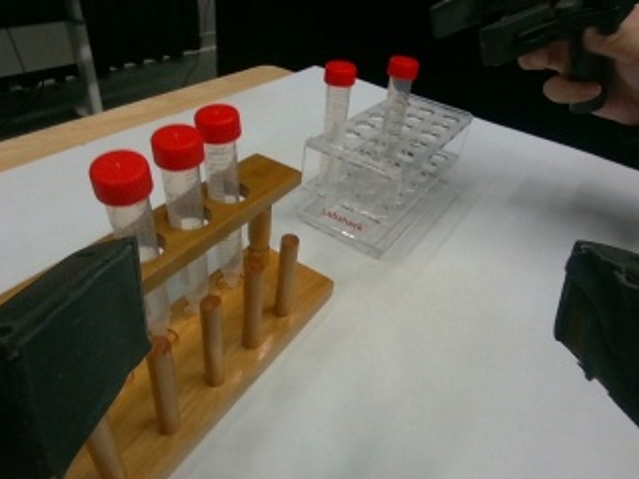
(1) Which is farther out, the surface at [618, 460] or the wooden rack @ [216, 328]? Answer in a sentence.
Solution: As for the surface at [618, 460] and the wooden rack @ [216, 328], the farther away is the surface at [618, 460].
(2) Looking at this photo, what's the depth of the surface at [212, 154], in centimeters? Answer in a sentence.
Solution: The surface at [212, 154] is at a depth of 20.3 centimeters.
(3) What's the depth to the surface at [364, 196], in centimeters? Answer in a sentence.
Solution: The surface at [364, 196] sits 33.0 centimeters from the camera.
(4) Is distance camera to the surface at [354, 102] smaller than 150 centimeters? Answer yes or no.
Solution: Yes.
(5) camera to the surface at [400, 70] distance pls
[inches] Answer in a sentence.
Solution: The camera is separated from the surface at [400, 70] by 12.4 inches.
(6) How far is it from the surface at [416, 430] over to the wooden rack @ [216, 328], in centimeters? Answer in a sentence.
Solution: The direct distance between the surface at [416, 430] and the wooden rack @ [216, 328] works out to 12.0 centimeters.
